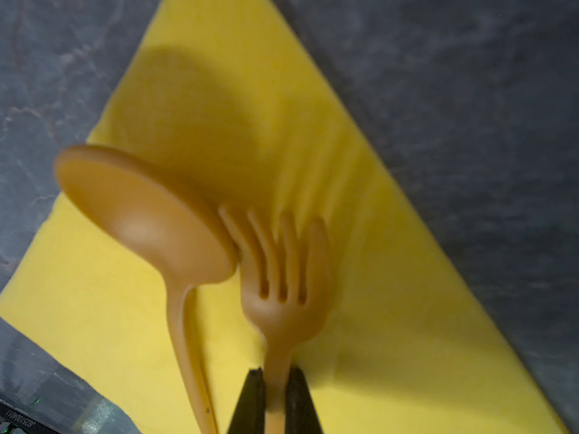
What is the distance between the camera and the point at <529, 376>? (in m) 0.07 m
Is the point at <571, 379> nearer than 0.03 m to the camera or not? No
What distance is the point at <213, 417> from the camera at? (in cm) 13 cm
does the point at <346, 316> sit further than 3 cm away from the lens Yes
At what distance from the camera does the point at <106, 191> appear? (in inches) 3 in
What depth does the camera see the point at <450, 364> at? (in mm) 76 mm
